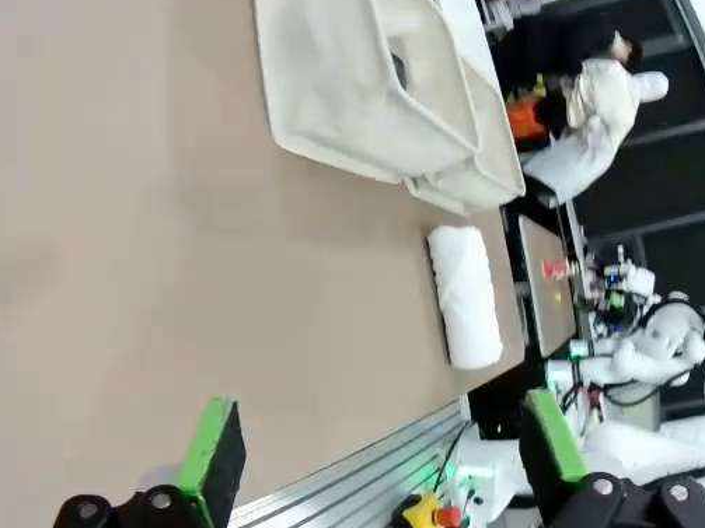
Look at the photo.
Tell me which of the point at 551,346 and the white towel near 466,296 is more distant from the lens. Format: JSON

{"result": "point at 551,346"}

